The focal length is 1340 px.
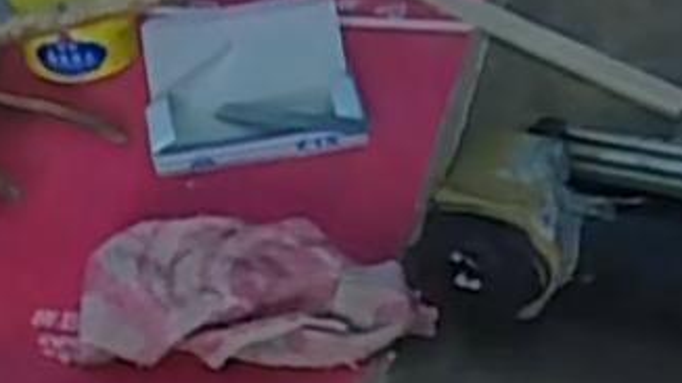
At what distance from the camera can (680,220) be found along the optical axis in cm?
66.9

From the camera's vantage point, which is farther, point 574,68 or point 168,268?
point 574,68

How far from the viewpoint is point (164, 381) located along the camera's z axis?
63.2cm

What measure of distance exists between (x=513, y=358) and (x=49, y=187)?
0.308 m

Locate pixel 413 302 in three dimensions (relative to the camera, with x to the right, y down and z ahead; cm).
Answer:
(3.4, 5.2, 63.6)

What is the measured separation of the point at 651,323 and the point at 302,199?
26.8 cm

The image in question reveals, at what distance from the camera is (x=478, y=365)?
0.627 metres

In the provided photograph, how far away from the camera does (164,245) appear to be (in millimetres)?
671

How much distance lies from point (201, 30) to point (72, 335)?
274 millimetres

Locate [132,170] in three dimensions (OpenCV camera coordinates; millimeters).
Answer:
(-125, -13, 794)

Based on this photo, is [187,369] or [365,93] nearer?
[187,369]

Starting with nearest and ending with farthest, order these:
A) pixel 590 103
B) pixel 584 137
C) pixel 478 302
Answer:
pixel 478 302, pixel 584 137, pixel 590 103

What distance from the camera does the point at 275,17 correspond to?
0.847 meters

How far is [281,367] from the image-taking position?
63.5 cm

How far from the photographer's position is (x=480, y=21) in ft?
2.993

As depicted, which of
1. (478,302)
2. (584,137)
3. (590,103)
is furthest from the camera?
(590,103)

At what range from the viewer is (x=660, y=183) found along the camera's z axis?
0.699 meters

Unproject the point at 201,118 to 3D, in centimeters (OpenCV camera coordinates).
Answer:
(-8.8, -4.7, 84.4)

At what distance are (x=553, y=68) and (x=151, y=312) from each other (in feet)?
1.134

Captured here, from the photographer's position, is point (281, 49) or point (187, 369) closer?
point (187, 369)

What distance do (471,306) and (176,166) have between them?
0.769 feet

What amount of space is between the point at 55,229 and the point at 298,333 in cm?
19.2

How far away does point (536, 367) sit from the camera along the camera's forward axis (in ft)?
2.050
